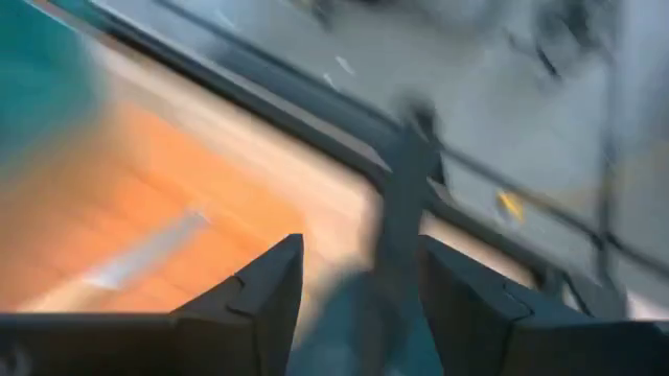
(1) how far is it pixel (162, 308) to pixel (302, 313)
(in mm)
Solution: It's about 107mm.
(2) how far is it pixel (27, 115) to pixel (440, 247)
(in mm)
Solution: It's about 394mm.
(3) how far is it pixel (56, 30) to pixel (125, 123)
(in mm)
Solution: It's about 91mm.
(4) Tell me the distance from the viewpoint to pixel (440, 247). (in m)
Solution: 0.094m, roughly.
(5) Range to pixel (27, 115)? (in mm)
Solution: The camera is 314mm from pixel (27, 115).
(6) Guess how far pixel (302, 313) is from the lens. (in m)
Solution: Depth: 0.271m.
